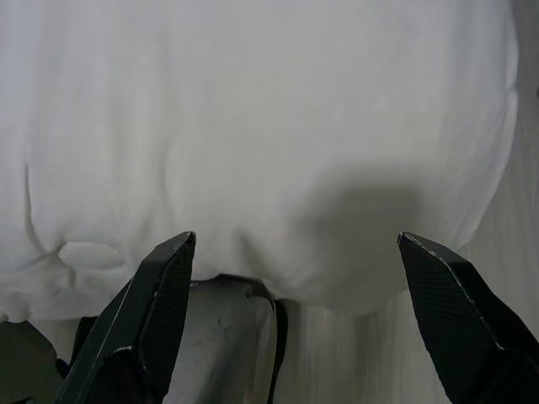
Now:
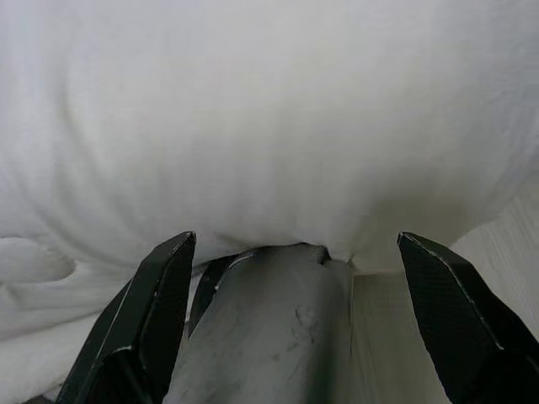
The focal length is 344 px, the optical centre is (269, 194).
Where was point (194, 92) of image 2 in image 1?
[249, 189]
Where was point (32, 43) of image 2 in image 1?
[147, 131]
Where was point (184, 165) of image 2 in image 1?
[232, 228]
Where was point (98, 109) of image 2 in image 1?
[185, 185]
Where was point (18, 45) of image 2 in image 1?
[138, 130]
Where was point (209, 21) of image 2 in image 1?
[268, 149]
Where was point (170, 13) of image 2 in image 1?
[244, 136]
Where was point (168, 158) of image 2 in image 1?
[223, 223]
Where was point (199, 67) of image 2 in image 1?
[256, 176]
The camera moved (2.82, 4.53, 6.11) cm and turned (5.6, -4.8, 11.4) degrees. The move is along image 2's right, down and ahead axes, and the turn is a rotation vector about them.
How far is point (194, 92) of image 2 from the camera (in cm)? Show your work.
Match in image 1: (249, 189)
Lens distortion: small
Without the rotation = (249, 189) rotated by (-5.6, 4.8, -11.4) degrees = (280, 224)
Parallax in y = 224 - 92 = 132 px
Pixels from centre = 224 - 194 = 30 px
Depth = (focal length * move down - pixels from centre * move ahead) / parallax = (344 * 4.53 - 30 * 6.11) / 132 = (1558.32 - 183.3) / 132 = 1375.02 / 132 = 10.4 cm
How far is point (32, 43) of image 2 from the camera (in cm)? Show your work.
Match in image 1: (147, 131)
Lens distortion: small
Without the rotation = (147, 131) rotated by (-5.6, 4.8, -11.4) degrees = (173, 188)
Parallax in y = 188 - 43 = 145 px
Pixels from centre = 188 - 194 = -6 px
Depth = (focal length * move down - pixels from centre * move ahead) / parallax = (344 * 4.53 - (-6) * 6.11) / 145 = (1558.32 - (-36.66)) / 145 = 1594.98 / 145 = 11.0 cm
